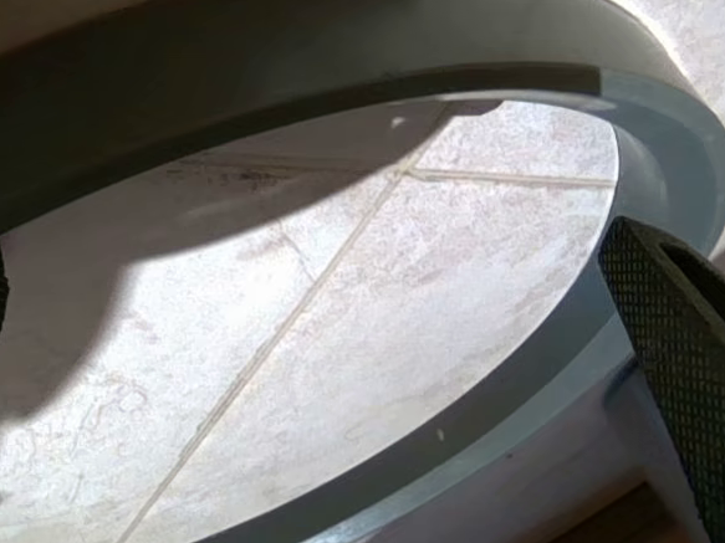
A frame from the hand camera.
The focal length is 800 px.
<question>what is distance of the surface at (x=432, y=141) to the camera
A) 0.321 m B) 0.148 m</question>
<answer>B</answer>
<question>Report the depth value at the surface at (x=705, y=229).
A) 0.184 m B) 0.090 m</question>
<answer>A</answer>
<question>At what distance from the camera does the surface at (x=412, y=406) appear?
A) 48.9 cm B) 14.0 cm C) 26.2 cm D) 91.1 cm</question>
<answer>C</answer>
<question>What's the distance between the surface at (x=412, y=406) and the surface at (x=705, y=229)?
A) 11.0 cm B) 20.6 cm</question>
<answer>A</answer>
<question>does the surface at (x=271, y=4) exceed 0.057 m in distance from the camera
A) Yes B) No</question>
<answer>A</answer>
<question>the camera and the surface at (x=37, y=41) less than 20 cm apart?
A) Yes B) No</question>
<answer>A</answer>
